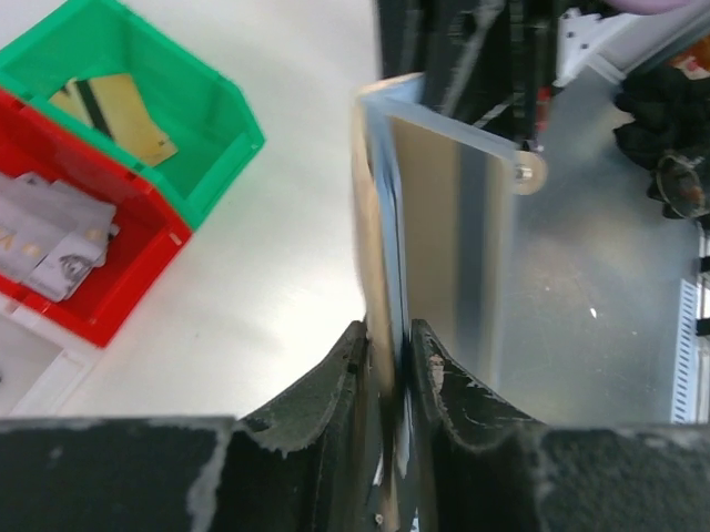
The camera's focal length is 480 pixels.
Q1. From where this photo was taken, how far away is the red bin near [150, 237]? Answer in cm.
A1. It's about 44.0 centimeters away.

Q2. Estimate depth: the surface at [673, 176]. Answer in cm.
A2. Roughly 70.2 centimeters from the viewpoint.

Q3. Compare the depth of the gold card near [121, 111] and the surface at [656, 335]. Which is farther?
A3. I think the surface at [656, 335].

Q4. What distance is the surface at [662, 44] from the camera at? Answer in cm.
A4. That's 72.2 centimeters.

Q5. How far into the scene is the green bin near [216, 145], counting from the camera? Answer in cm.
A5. Around 49.3 centimeters.

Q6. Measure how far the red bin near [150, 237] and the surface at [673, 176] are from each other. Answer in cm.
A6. Around 73.3 centimeters.

